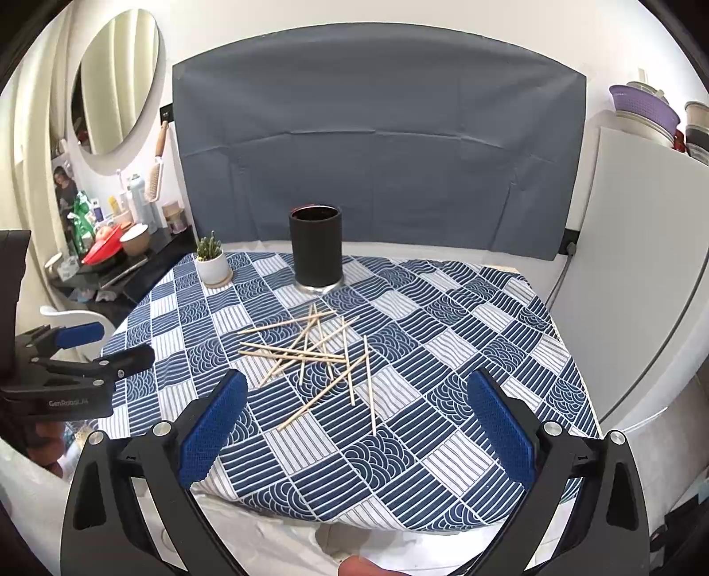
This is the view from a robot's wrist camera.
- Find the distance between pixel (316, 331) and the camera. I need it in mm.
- 490 millimeters
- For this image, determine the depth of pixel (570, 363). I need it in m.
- 0.387 meters
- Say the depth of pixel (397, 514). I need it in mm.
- 236 millimeters
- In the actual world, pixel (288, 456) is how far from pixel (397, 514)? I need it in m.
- 0.155 meters
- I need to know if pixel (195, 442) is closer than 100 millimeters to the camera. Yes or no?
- yes
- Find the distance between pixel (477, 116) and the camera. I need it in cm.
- 51.3 centimeters
